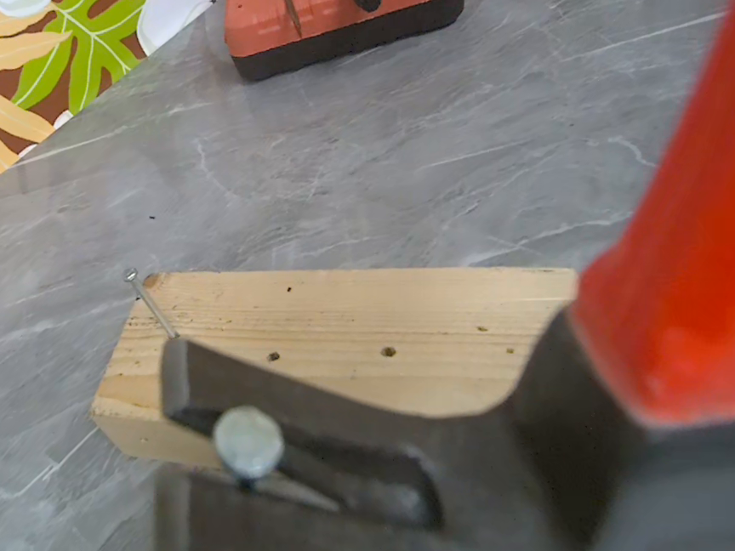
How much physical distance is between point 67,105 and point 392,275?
442 millimetres

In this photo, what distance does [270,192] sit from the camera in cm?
38.1

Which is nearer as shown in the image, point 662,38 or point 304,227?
point 304,227

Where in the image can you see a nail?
(247, 444)

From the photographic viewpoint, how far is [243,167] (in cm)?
40.3

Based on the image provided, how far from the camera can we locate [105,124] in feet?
1.58

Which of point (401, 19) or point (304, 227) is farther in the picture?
point (401, 19)

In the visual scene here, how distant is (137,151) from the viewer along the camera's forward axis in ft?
1.46

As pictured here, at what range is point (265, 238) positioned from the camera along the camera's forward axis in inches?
13.90

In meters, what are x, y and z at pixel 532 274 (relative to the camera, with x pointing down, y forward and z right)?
(-0.002, 0.258, 0.063)

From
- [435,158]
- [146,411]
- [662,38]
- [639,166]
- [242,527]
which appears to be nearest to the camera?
[242,527]

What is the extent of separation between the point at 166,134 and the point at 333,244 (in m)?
0.20

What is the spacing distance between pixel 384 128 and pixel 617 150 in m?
0.14

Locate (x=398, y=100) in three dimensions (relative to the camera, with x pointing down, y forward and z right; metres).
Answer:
(-0.118, 0.417, 0.020)

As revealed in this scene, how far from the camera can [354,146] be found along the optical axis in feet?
1.30

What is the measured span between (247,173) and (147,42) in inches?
11.75

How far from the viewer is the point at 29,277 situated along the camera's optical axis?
36.8 cm

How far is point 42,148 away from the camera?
0.48m
